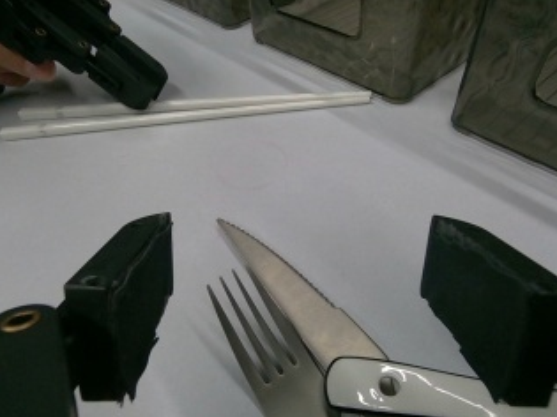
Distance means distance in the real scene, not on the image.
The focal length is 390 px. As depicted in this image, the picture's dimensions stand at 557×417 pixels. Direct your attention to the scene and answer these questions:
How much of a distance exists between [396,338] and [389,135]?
0.119 m

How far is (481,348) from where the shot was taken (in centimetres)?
7.9

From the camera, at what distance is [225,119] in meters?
0.246

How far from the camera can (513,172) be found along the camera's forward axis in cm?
19.2

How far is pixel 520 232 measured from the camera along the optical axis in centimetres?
16.8

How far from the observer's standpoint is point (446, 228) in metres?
0.093

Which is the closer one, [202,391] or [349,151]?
[202,391]

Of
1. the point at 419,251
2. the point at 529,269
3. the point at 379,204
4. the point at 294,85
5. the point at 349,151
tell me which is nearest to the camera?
the point at 529,269

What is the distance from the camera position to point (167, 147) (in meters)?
0.232

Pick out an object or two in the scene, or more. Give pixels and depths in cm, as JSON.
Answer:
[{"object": "white handle", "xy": [432, 389], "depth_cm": 11.6}, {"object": "steel knife", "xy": [283, 288], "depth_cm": 15.9}, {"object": "fork", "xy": [253, 341], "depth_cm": 14.4}]

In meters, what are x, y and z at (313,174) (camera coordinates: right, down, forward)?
(0.018, -0.018, 0.204)

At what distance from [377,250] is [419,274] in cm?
2.0

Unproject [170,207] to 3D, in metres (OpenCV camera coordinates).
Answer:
(-0.056, -0.001, 0.197)

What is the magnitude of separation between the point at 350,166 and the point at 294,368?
0.359 ft

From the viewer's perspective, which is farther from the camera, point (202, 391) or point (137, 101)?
point (137, 101)

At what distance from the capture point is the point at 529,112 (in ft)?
0.598

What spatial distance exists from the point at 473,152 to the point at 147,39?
28.7 centimetres

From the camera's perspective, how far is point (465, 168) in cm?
19.6
